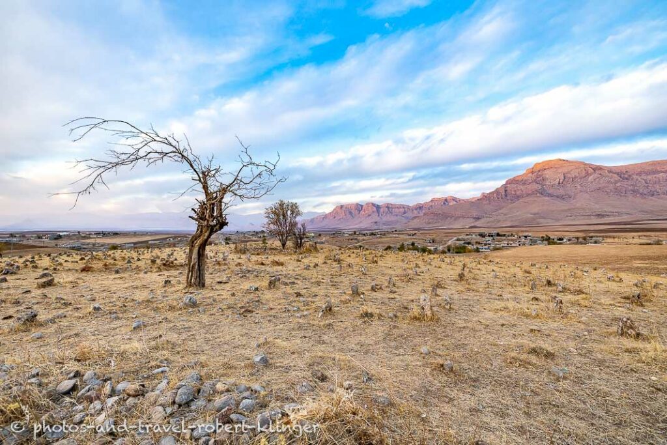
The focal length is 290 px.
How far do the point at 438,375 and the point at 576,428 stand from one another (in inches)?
55.8

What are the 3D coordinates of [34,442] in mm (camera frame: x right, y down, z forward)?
(-2539, 1862, 2443)

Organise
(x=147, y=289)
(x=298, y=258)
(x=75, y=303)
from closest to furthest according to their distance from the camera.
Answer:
(x=75, y=303)
(x=147, y=289)
(x=298, y=258)

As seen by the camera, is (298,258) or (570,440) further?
(298,258)

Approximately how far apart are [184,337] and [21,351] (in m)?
2.16

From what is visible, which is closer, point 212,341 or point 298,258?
point 212,341

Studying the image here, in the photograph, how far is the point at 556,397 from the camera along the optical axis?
3414 mm

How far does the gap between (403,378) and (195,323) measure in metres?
4.28

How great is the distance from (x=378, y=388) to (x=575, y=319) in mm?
5634

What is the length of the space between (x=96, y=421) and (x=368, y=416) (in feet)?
8.31

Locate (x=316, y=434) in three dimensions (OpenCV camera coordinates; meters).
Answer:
(-0.14, 1.75, 2.38)

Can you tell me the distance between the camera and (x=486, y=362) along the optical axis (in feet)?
14.1

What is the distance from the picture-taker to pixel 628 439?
274 cm

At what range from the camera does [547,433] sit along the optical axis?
2.80 metres

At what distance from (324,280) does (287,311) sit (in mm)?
4055

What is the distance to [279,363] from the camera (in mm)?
4055

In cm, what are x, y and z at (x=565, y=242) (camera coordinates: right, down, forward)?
(3354, 292, 4159)

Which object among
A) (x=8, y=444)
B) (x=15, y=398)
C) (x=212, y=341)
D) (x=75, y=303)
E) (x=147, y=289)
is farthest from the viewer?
(x=147, y=289)

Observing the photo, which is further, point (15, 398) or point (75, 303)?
point (75, 303)

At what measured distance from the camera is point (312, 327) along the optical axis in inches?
225

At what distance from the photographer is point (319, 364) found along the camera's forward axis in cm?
408

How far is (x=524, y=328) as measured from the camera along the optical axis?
19.1 feet

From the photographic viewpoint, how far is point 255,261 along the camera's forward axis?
15.8 metres
